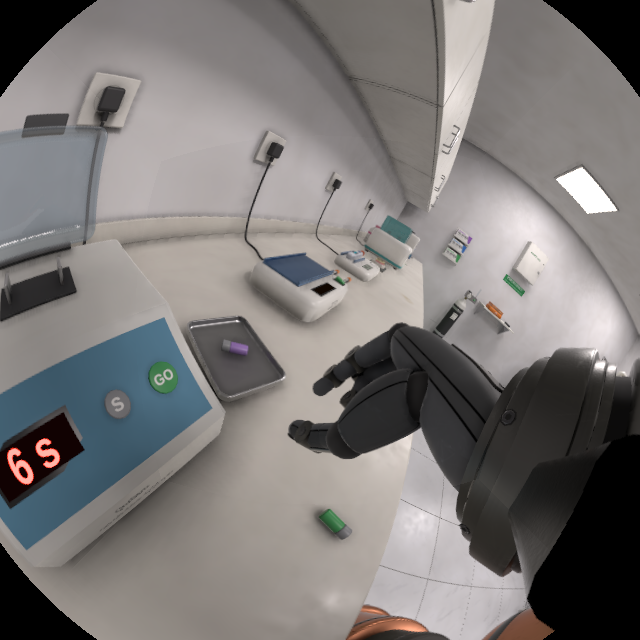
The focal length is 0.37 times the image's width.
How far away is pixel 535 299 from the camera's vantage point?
230.5 cm

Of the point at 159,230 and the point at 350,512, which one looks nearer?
the point at 350,512

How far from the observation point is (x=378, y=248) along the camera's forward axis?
1289 millimetres

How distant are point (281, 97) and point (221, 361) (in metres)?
0.607

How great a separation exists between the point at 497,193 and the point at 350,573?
141.80 inches

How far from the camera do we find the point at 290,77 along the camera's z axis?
348 millimetres

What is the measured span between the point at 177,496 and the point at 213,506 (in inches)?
1.17

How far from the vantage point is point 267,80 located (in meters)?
0.318

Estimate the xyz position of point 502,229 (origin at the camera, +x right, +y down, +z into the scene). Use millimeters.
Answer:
(2405, -1192, 2278)

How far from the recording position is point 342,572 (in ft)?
0.381

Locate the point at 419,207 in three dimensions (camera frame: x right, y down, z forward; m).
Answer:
(1.261, -1.426, 2.561)

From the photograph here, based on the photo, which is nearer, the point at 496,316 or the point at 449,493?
the point at 449,493

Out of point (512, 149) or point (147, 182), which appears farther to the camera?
point (512, 149)

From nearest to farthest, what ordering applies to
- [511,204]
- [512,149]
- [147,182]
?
[147,182] < [512,149] < [511,204]

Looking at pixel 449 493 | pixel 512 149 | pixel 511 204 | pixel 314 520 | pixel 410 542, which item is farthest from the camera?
pixel 511 204

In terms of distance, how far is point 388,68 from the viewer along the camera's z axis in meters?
0.332

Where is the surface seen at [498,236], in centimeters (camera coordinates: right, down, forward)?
(235.4, -110.1, 233.5)

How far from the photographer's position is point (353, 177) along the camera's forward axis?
1.019 meters

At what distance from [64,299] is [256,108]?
541mm

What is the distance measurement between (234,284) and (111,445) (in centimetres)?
35.0

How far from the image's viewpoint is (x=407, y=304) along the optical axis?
82.7cm

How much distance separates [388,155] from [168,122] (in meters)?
1.347

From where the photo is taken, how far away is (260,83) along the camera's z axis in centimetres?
31.4
